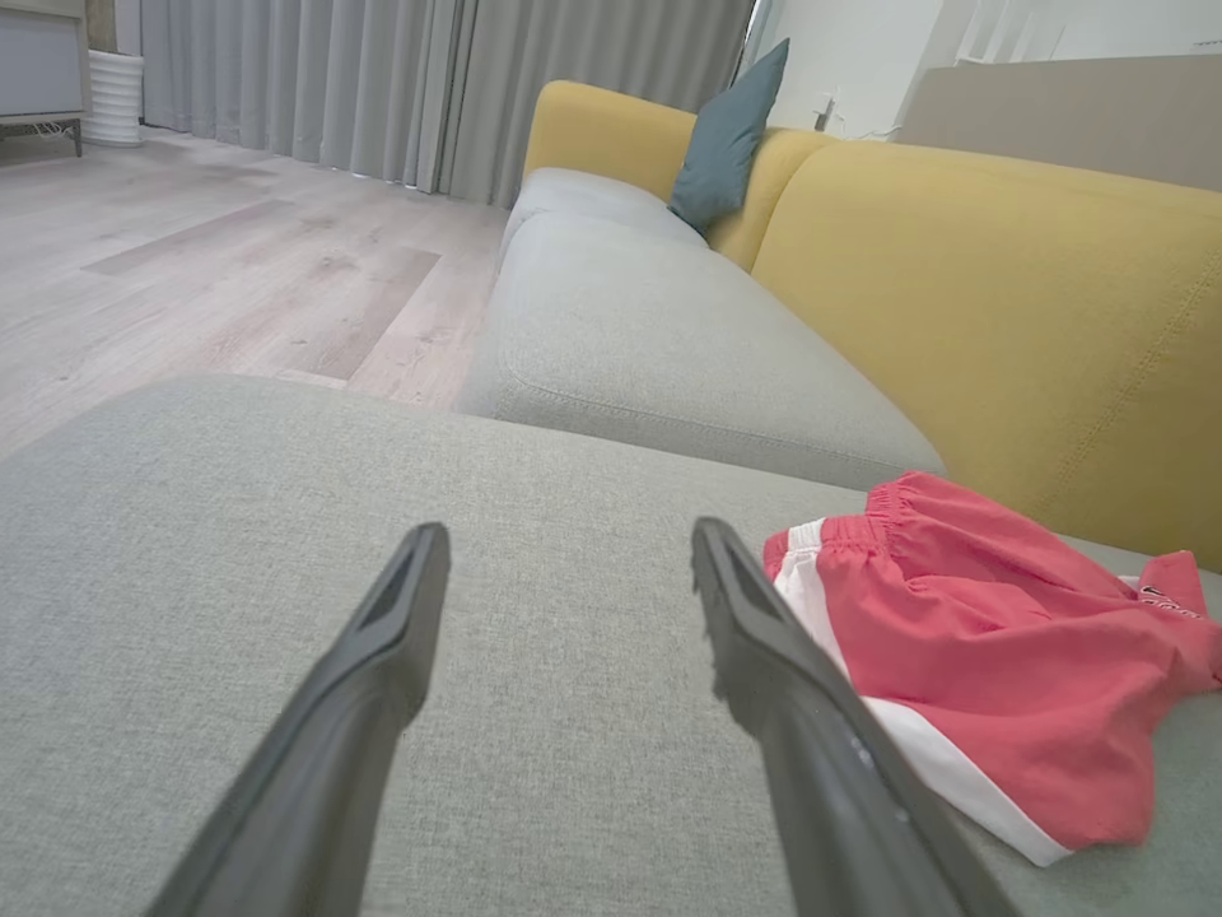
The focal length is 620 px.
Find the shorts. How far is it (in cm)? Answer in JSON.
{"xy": [999, 662], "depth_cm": 25.5}
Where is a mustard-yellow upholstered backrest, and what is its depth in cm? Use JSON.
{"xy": [1090, 331], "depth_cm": 61.4}
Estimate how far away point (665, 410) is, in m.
0.639
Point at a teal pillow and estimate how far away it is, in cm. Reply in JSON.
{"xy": [724, 142], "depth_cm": 171.4}
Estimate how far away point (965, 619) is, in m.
0.264
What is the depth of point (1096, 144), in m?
1.010
